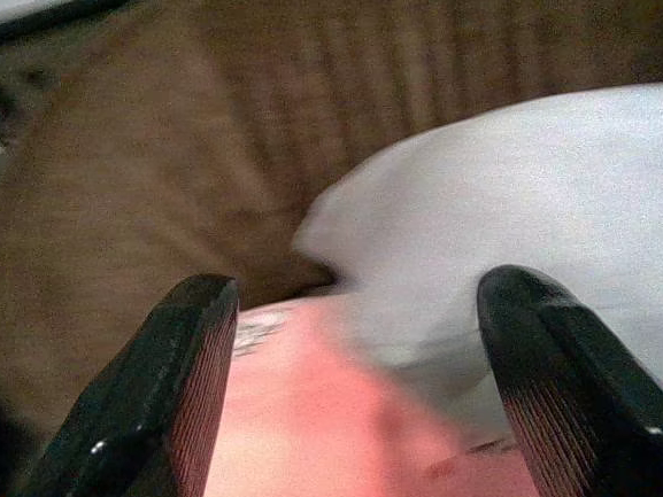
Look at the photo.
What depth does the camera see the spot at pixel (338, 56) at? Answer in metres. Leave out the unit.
0.459
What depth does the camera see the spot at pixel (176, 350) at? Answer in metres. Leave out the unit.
0.067
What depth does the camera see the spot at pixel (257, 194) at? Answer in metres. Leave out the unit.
0.485
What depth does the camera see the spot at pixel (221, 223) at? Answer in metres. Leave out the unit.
0.467
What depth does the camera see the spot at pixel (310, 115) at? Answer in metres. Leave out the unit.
0.476
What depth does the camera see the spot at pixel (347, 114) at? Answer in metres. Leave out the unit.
0.477
